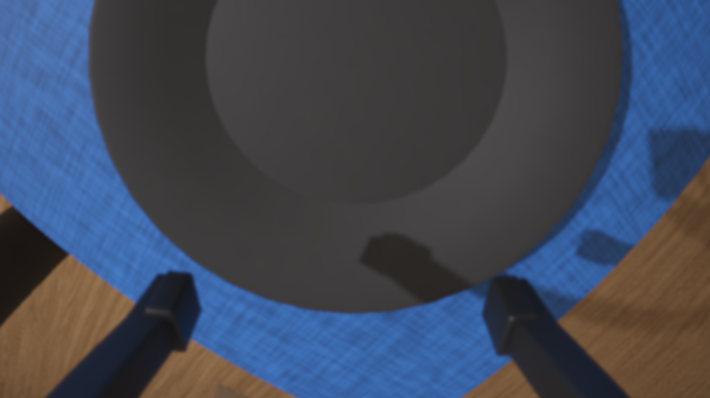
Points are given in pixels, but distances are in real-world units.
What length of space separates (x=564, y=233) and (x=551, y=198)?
0.039 m

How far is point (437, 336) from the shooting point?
196mm

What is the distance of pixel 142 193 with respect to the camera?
14.0cm

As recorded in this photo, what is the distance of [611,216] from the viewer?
17.1cm

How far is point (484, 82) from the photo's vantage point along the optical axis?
142mm

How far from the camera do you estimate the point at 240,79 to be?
14.0 cm

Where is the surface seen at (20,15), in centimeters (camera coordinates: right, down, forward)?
(-15.2, -8.4, 12.5)

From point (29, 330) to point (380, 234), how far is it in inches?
75.41

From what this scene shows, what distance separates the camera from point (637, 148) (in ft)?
0.515

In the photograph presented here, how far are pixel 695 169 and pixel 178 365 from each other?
1586 mm

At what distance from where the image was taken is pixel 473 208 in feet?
0.511

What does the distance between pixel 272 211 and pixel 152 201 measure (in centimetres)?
4.8

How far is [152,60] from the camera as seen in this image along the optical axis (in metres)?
0.128

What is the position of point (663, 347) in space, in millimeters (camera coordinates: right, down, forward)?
(1448, 688, 1404)
